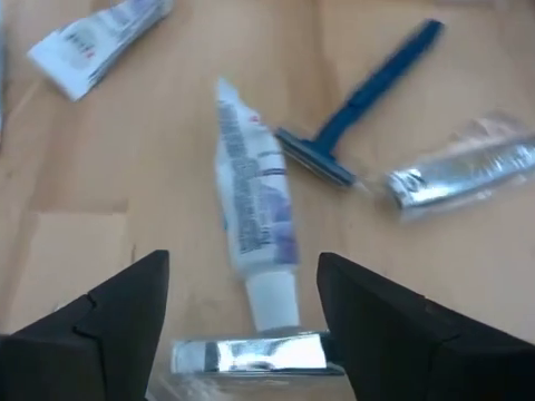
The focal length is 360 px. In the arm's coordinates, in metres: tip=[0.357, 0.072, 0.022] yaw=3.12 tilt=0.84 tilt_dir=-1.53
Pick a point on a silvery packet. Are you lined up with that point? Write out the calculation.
Silvery packet: at (247, 354)
Spot straight below the gripper: (250, 282)
Offset right in the image: about -0.002 m
Offset up in the image: about -0.023 m
Image right, in the arm's axes = (cos(yaw), sin(yaw)) = (cos(3.12), sin(3.12)) = (-1.000, 0.022)
Image up, in the arm's axes = (-sin(yaw), cos(yaw)) = (-0.022, -1.000)
Move = offset right * image right + offset up * image up = -0.002 * (-1.000, 0.022) + (-0.023) * (-0.022, -1.000) = (0.003, 0.023) m
New position = tip + move = (0.357, 0.072) + (0.003, 0.023) = (0.360, 0.095) m
Distance to move = sqrt(0.003^2 + 0.023^2) = 0.023 m
Lined up (within 0.02 m)? 0.023 >= 0.02, so no
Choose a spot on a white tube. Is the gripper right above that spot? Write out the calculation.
White tube: at (247, 195)
Spot straight below the gripper: (250, 282)
Offset right in the image: about 0.000 m
Offset up in the image: about 0.031 m
Image right, in the arm's axes = (cos(yaw), sin(yaw)) = (cos(3.12), sin(3.12)) = (-1.000, 0.022)
Image up, in the arm's axes = (-sin(yaw), cos(yaw)) = (-0.022, -1.000)
Move = offset right * image right + offset up * image up = 0.000 * (-1.000, 0.022) + 0.031 * (-0.022, -1.000) = (-0.001, -0.031) m
New position = tip + move = (0.357, 0.072) + (-0.001, -0.031) = (0.356, 0.041) m
Distance to move = sqrt((-0.001)^2 + (-0.031)^2) = 0.031 m
Lined up (within 0.02 m)? 0.031 >= 0.02, so no
